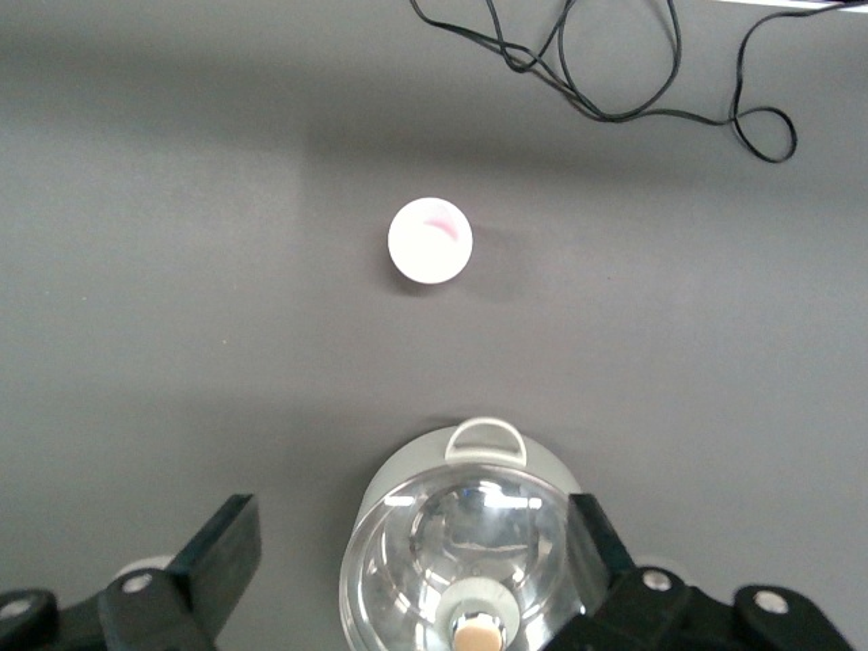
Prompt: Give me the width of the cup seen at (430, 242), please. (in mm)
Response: 84 mm

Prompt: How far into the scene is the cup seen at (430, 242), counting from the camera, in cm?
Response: 54.4 cm

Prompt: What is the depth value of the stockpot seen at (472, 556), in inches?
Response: 21.9 in

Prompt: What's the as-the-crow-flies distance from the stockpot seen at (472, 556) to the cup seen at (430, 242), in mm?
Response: 336 mm

